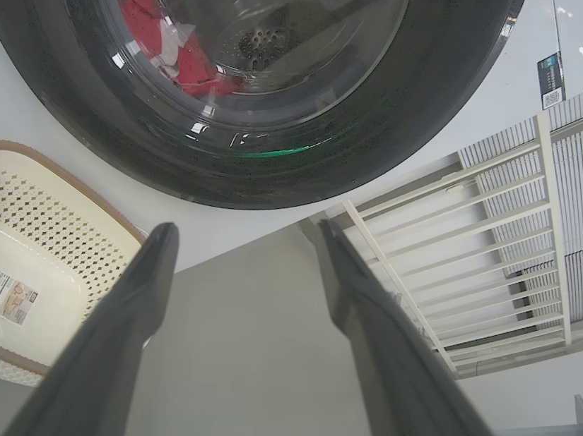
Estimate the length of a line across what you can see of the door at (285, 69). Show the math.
Actual span ≈ 46.8 cm
Edge pixels: (18, 69), (490, 69)
Span in the image = 490 − 18 = 472 px
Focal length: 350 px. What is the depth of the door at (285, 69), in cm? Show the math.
Distance from the camera = focal length × actual span / span in the image = 350 × 46.8 / 472 = 34.7 cm
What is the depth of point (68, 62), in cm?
35.1
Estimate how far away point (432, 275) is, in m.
1.867
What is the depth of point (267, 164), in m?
0.423
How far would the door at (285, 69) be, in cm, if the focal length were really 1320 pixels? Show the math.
Distance from the camera = focal length × actual span / span in the image = 1320 × 46.8 / 472 = 130.9 cm
